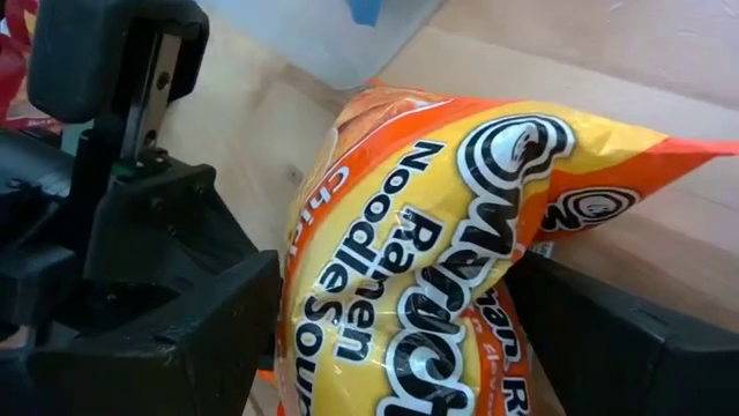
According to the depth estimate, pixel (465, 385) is 72 millimetres from the camera.
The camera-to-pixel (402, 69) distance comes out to 168 millimetres.
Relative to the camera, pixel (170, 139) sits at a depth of 294 millimetres.
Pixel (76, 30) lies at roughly 92 millimetres from the camera.
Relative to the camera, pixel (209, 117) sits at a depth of 266 millimetres.
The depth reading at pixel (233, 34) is 287 millimetres.
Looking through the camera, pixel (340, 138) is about 109 millimetres away.
